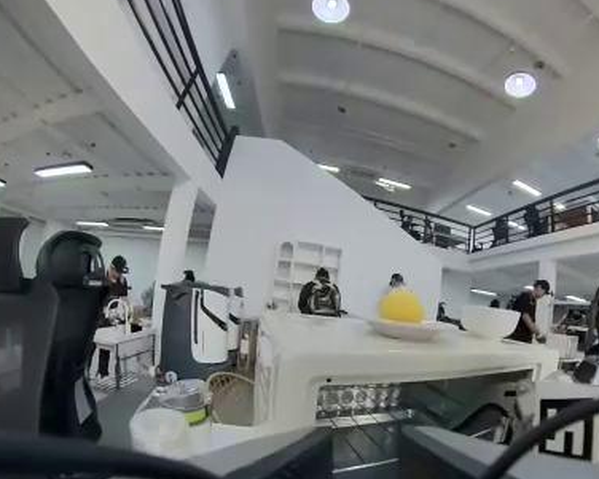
> Depth difference? point column 316, row 144 vs. point column 459, row 191. Use m. Number only.
1.39
> closest to cam between point column 177, row 167 and point column 284, row 94?
point column 177, row 167
> How far does point column 164, row 163 lie from the point of view of this shot in m? Number only.
2.93
